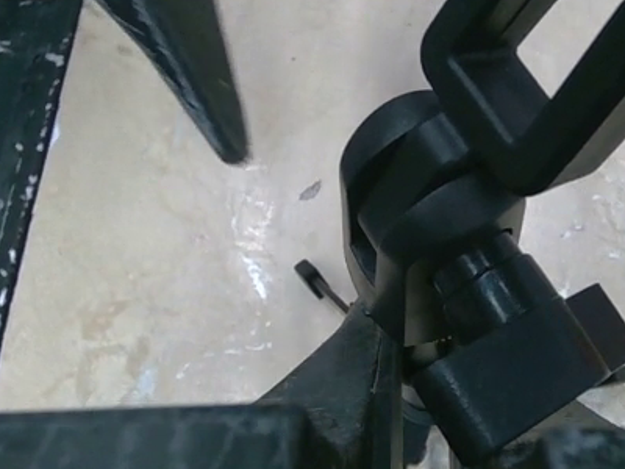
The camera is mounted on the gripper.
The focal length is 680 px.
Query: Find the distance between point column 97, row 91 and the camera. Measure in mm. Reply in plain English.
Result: Seen from the camera, point column 97, row 91 lies at a depth of 388 millimeters.
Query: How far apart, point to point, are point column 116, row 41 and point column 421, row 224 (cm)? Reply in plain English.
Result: The real-world distance between point column 116, row 41 and point column 421, row 224 is approximately 34.6 centimeters.
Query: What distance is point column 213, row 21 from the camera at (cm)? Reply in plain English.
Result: Point column 213, row 21 appears at a camera distance of 19.6 centimeters.
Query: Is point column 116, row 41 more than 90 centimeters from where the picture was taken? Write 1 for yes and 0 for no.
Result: 0
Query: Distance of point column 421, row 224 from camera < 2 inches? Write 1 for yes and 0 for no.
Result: 0
